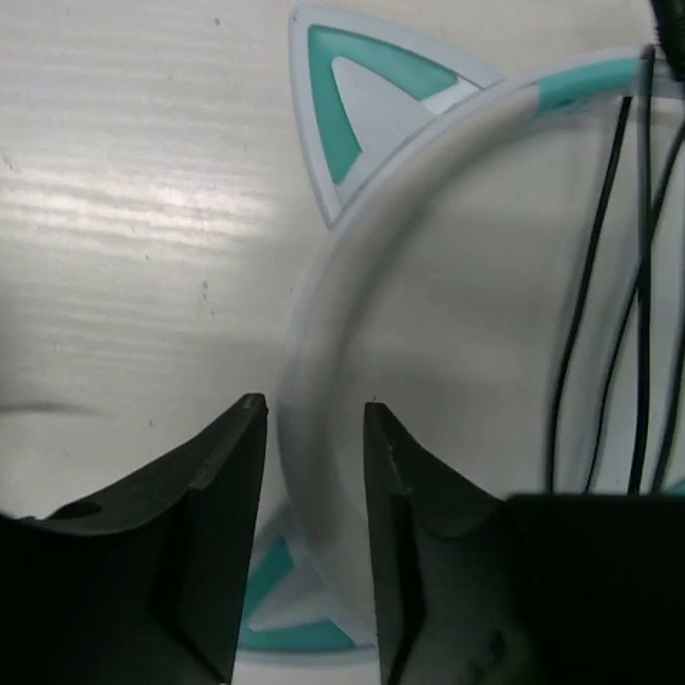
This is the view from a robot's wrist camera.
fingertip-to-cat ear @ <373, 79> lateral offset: Right by 1.6 cm
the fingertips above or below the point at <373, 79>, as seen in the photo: Below
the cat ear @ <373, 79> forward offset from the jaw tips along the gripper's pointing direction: 7.5 cm
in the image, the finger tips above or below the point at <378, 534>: Above
